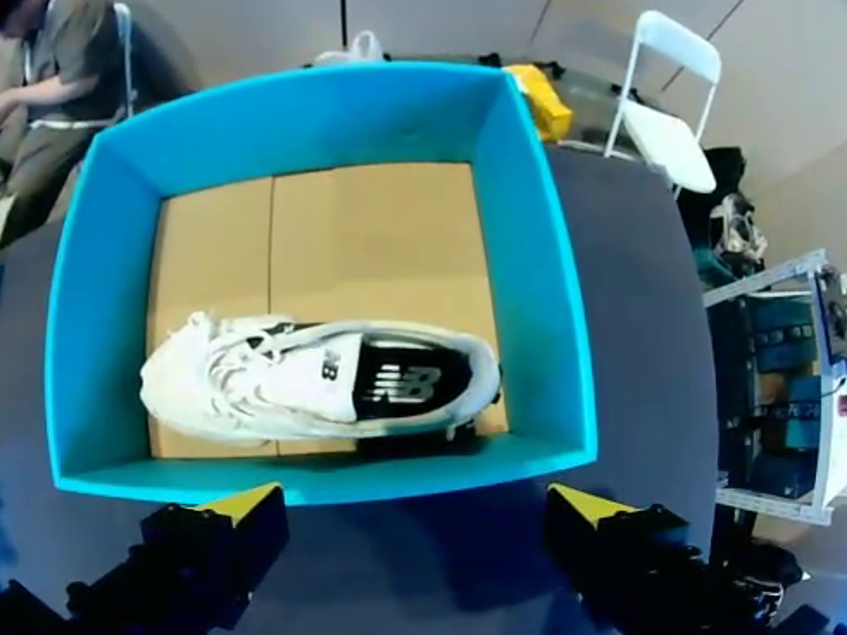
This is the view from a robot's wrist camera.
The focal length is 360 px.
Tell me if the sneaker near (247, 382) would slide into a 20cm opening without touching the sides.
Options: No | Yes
Yes
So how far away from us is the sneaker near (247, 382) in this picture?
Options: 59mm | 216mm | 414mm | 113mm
216mm
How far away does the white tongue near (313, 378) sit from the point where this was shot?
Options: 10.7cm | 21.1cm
21.1cm
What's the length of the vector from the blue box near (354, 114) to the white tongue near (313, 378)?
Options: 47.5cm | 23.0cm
23.0cm
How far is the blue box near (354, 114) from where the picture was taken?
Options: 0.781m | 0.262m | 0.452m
0.262m
